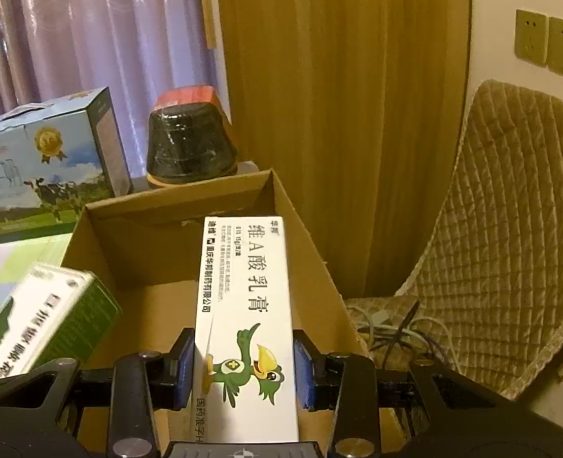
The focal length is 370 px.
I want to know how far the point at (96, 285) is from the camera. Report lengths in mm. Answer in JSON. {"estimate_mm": 162}
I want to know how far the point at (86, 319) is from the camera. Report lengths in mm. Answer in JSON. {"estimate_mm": 156}
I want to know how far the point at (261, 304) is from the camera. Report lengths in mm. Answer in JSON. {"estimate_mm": 139}
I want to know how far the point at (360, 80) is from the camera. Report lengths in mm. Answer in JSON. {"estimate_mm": 678}
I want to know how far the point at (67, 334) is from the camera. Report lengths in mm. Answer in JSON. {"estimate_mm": 146}
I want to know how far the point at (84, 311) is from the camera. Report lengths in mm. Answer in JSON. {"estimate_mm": 155}
